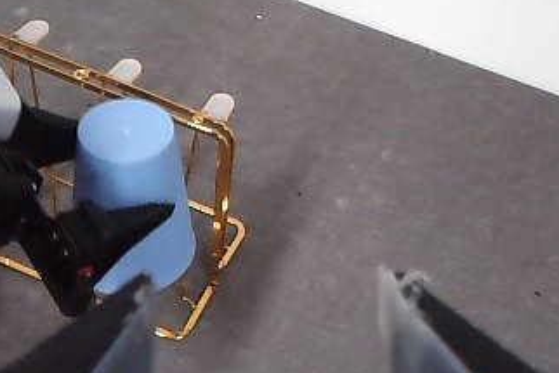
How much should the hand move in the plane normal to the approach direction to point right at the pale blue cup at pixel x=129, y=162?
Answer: Go 7.5 centimetres left and 7.5 centimetres down.
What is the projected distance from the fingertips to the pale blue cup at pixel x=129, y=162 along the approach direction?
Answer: It's 23.7 centimetres.
